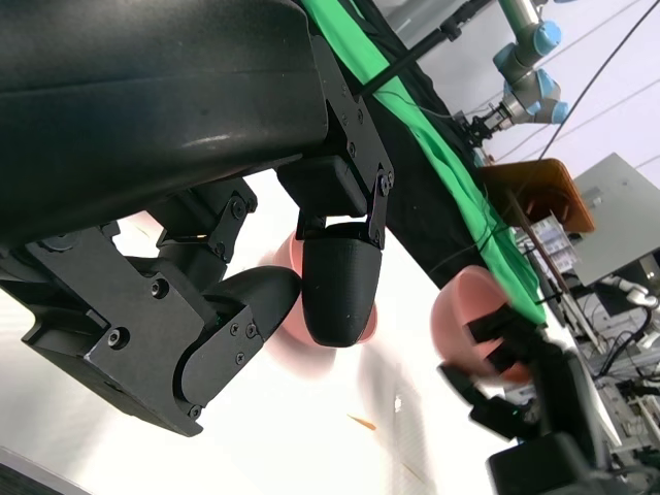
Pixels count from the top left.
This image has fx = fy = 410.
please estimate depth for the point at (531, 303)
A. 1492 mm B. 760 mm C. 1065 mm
C. 1065 mm

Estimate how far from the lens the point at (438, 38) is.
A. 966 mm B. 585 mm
A. 966 mm

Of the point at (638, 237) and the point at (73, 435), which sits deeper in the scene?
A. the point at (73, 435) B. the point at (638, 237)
B. the point at (638, 237)

